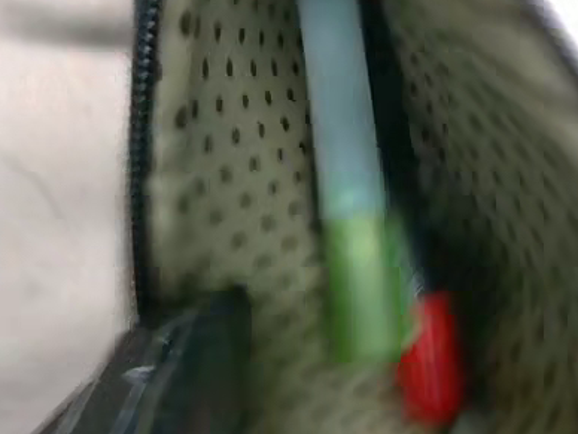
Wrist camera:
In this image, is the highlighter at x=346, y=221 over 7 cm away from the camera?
Yes.
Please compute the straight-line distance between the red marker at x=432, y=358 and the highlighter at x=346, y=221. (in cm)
3.7 cm.
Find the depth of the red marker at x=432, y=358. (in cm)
13.0 cm.
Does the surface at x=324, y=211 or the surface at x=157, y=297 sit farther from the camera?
The surface at x=324, y=211.
